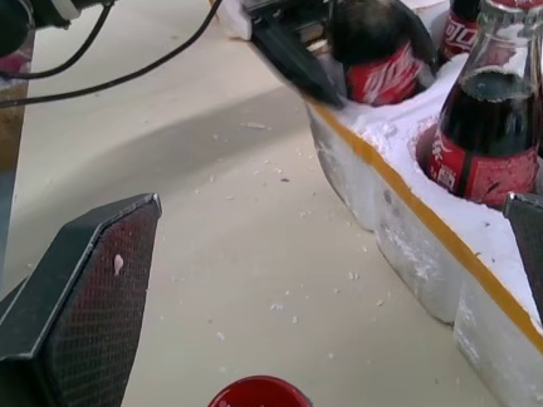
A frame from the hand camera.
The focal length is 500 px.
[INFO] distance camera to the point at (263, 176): 16.0 in.
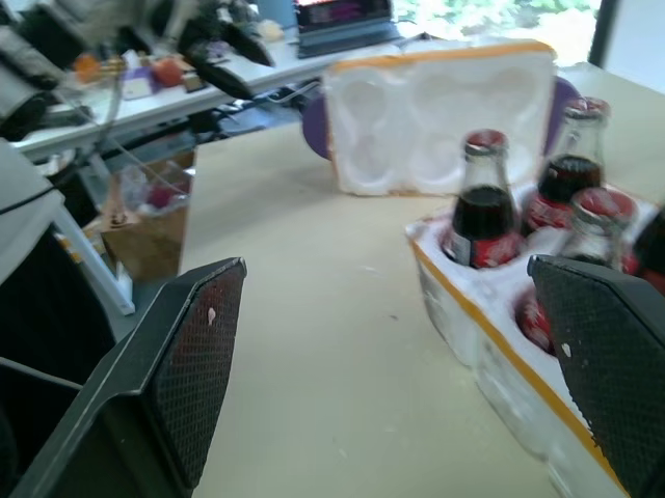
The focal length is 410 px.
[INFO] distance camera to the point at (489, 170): 11.0 in.
